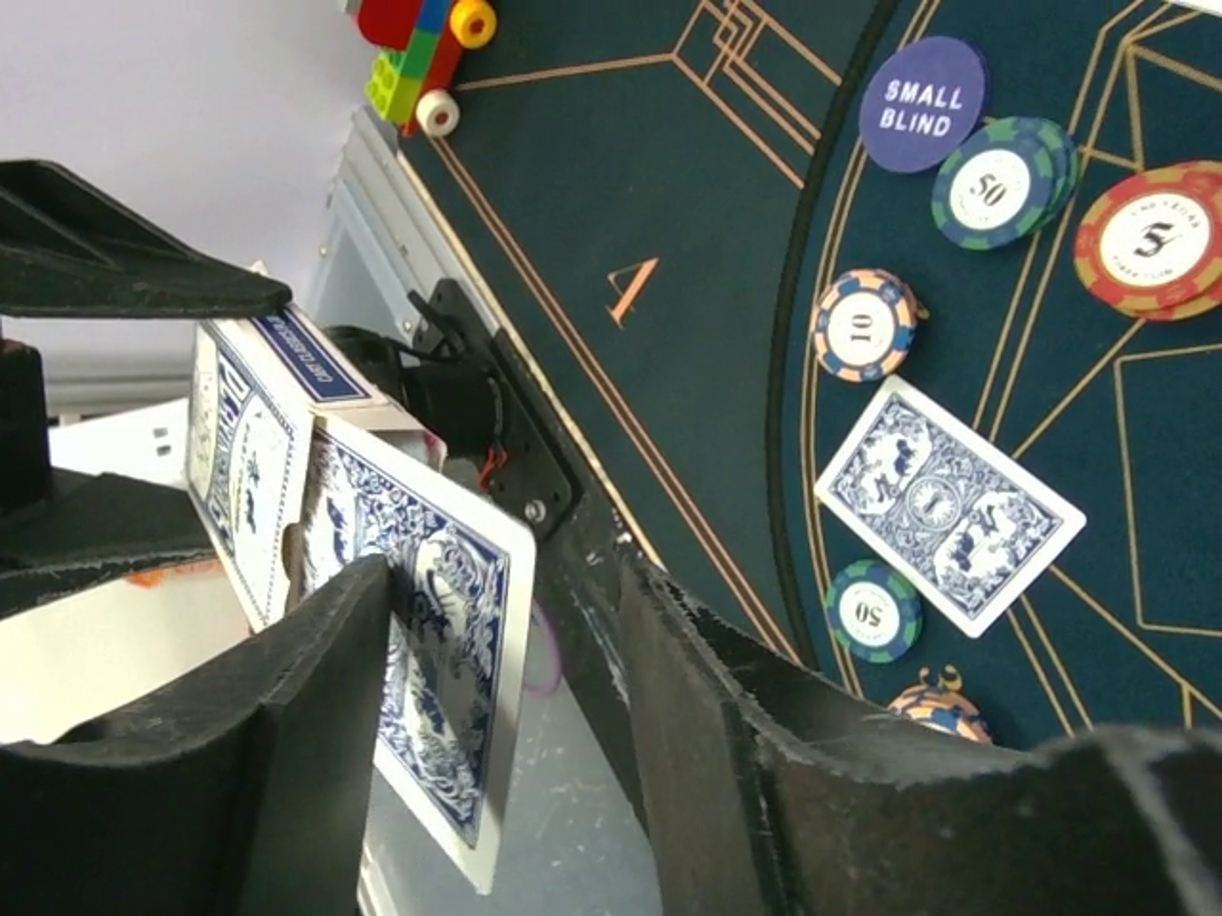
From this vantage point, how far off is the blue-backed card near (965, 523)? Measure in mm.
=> 313 mm
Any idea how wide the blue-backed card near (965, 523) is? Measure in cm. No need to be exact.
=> 6 cm
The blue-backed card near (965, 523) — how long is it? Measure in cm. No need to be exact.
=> 9 cm
